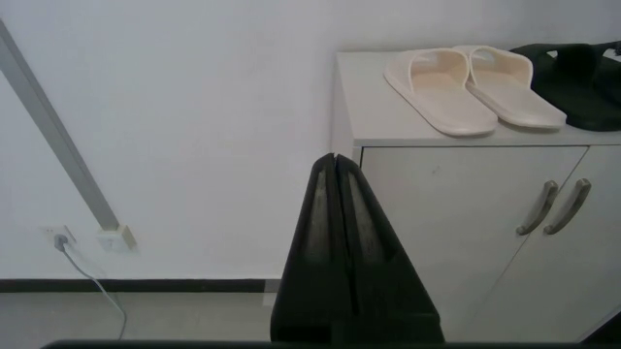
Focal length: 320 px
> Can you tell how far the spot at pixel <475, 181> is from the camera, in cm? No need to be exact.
28 cm
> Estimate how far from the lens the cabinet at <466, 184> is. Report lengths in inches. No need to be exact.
11 in
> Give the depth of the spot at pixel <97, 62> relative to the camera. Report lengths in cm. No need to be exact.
43 cm
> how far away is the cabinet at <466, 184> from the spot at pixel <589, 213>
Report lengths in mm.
153 mm
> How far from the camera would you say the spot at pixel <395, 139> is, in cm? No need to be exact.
25 cm
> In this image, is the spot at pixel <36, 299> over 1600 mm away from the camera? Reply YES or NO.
NO
